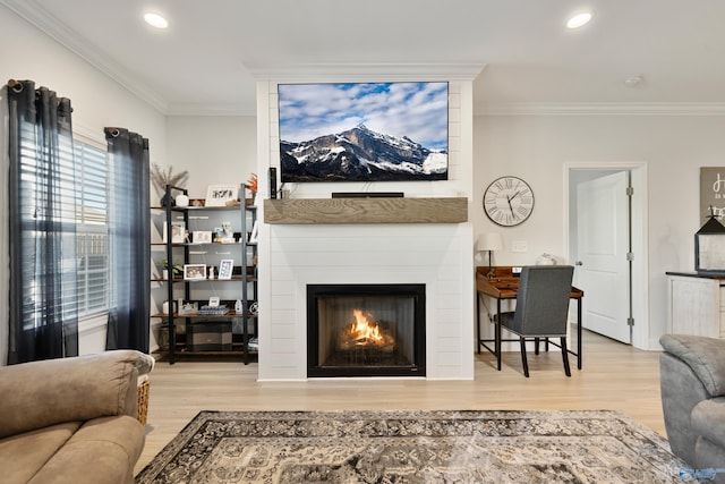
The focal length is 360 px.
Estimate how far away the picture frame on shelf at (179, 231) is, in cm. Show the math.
Endpoints: (179, 221), (178, 243)
True size ~ 22.2 cm
Size in the image = sqrt((179 - 178)**2 + (243 - 221)**2) = 22 px
Distance from the camera = focal length * true size / size in the image = 360 * 22.2 / 22 = 363.3 cm
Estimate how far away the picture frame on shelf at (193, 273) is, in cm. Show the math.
Endpoints: (183, 272), (206, 272)
True size ~ 23.3 cm
Size in the image = 206 - 183 = 23 px
Distance from the camera = focal length * true size / size in the image = 360 * 23.3 / 23 = 364.7 cm
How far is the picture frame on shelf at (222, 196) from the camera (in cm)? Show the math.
Endpoints: (205, 195), (238, 195)
True size ~ 34.1 cm
Size in the image = 238 - 205 = 33 px
Distance from the camera = focal length * true size / size in the image = 360 * 34.1 / 33 = 372.0 cm
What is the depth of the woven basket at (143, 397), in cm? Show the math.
Endpoints: (144, 376), (143, 424)
True size ~ 28.4 cm
Size in the image = sqrt((144 - 143)**2 + (424 - 376)**2) = 48 px
Distance from the camera = focal length * true size / size in the image = 360 * 28.4 / 48 = 213.0 cm
